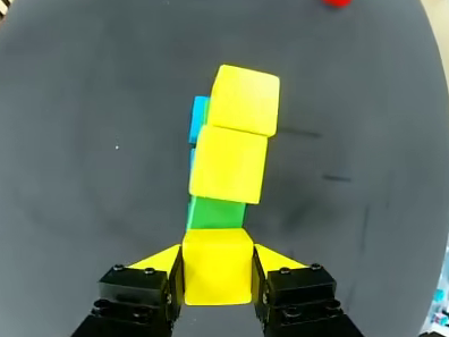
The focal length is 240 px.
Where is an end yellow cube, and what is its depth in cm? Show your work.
Position in the image: (230, 157)
Endpoints: (194, 159), (263, 169)
Span in pixels = sqrt((263 - 194)**2 + (169 - 159)**2) = 70 px
Physical span ~ 3.0 cm
Depth = focal length * physical span / span in pixels = 240 * 3.0 / 70 = 10.3 cm
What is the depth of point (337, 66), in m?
0.22
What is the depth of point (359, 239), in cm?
20.5
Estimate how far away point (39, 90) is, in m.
0.17
